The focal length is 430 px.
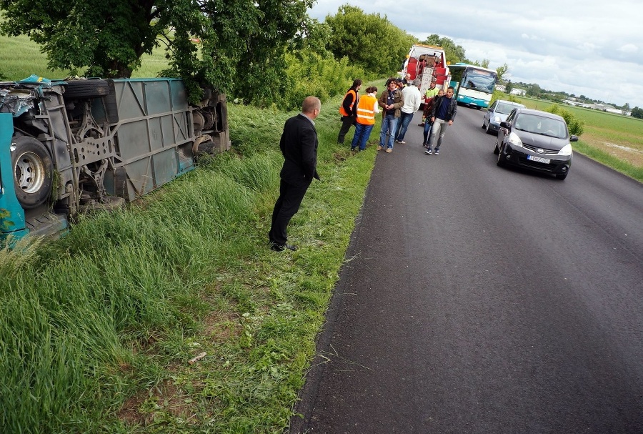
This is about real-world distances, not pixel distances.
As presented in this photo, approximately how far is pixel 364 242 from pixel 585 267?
3.37m

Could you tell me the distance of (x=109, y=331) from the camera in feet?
11.9

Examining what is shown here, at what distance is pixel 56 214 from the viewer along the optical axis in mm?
6070

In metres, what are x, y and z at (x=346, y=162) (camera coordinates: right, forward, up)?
(0.64, 11.21, 1.40)

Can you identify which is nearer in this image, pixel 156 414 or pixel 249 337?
pixel 156 414

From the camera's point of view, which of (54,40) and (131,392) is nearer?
(131,392)

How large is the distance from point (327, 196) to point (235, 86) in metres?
4.42

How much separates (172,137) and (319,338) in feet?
22.3

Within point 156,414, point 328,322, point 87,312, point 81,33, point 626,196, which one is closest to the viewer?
point 156,414

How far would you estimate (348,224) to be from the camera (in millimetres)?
6992

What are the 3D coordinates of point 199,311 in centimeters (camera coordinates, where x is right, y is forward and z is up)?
(-122, 436, -95)

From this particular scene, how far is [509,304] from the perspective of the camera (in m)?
5.28

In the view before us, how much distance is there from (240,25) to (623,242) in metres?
8.61

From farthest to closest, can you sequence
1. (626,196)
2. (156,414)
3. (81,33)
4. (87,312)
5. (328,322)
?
(626,196), (81,33), (328,322), (87,312), (156,414)

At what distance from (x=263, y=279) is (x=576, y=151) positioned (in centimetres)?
2067

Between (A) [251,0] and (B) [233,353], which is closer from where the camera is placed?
(B) [233,353]

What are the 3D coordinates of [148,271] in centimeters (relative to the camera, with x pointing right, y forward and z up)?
(-177, 443, -55)

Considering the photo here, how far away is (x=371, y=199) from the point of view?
8.73m

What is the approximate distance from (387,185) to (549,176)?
19.8 ft

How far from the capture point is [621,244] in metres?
7.76

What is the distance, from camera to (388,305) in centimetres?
495

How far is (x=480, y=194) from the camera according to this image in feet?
32.5

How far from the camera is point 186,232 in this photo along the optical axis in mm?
5430
